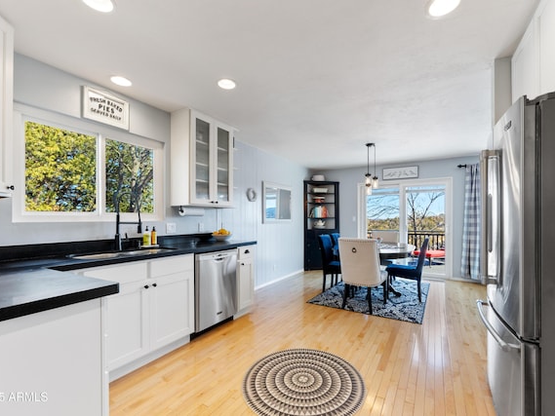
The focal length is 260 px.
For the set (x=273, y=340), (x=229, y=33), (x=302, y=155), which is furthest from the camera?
(x=302, y=155)

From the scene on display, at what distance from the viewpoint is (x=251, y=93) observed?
2.57m

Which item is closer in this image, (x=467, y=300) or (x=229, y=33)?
(x=229, y=33)

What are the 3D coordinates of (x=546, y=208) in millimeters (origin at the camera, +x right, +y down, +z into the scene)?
(1191, 0, 1108)

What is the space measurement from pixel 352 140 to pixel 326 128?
0.74 m

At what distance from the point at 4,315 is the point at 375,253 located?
308 centimetres

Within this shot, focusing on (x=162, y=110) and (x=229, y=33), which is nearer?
(x=229, y=33)

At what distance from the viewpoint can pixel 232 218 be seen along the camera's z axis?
401cm

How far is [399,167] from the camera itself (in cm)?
555

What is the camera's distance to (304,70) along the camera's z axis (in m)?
2.14

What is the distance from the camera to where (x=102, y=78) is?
7.74ft

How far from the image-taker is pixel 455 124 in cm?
324

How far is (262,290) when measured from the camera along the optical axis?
14.4 feet

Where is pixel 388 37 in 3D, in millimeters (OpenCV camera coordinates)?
(740, -1128, 1710)

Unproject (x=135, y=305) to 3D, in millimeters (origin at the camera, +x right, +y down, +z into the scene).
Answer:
(-1117, 771, 2141)

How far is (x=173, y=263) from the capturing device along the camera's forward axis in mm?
2446

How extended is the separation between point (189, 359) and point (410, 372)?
1.83 metres

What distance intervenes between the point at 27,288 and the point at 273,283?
3.99 m

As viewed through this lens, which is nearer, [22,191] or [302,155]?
[22,191]

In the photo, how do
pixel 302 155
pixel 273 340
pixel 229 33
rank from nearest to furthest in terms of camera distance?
pixel 229 33
pixel 273 340
pixel 302 155

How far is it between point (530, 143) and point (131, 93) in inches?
121

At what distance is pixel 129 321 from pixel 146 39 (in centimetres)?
206

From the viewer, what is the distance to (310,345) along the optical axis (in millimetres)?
2508
